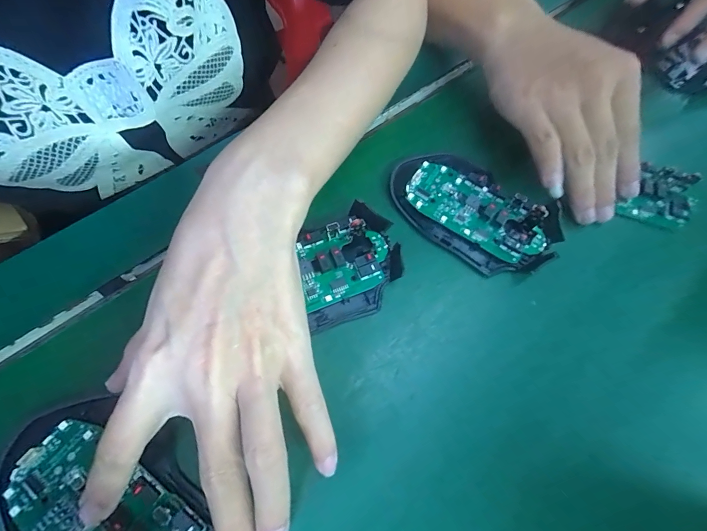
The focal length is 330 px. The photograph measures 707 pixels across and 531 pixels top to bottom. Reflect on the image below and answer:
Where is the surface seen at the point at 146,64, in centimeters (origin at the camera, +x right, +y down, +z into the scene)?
(-10.7, -10.4, 17.3)

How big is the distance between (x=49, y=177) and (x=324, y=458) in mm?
217

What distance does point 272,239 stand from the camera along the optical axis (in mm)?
144

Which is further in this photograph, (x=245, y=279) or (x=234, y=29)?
(x=234, y=29)

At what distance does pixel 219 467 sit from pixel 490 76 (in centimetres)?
28.6

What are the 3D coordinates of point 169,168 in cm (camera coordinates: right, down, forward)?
(-13.6, -7.2, 24.7)

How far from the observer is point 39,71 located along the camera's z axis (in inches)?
6.63

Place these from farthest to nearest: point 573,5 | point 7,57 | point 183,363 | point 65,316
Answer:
point 573,5, point 65,316, point 7,57, point 183,363

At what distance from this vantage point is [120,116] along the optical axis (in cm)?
18.9

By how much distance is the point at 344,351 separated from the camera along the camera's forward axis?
19.4cm

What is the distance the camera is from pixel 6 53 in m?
0.160

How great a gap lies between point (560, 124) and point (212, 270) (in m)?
0.223

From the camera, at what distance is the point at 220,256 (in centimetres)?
13.6

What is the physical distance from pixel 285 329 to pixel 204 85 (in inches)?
6.30

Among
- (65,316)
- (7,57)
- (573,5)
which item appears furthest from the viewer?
(573,5)

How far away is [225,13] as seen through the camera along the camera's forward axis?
0.191 meters

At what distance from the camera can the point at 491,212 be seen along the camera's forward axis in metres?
0.220

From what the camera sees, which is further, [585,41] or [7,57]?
[585,41]

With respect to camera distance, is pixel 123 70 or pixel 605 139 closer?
pixel 123 70

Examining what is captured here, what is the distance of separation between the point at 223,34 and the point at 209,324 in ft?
0.563

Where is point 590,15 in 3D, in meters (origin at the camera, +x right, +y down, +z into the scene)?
(0.243, -0.256, 0.343)

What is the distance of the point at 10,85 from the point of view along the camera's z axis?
0.538 feet
